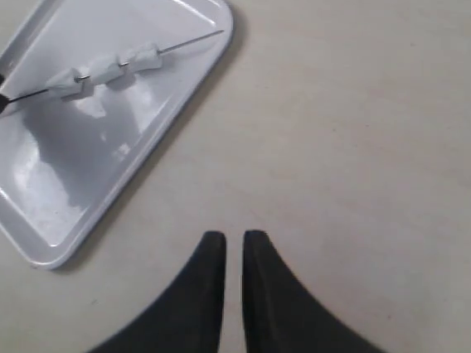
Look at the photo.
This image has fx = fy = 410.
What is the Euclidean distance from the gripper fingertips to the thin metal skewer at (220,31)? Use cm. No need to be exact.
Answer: Something like 25 cm.
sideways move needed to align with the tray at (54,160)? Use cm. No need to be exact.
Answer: That's 16 cm to the left.
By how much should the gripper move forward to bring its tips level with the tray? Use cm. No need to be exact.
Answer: I'd say 24 cm.
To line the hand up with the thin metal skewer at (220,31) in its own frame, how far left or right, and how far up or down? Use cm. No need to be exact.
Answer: Move the gripper 1 cm to the left and 5 cm up.
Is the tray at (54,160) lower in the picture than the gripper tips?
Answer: No.
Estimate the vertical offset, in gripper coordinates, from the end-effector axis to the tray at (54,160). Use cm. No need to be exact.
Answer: The up/down move of the end effector in its own frame that lines it up with the tray at (54,160) is 6 cm down.
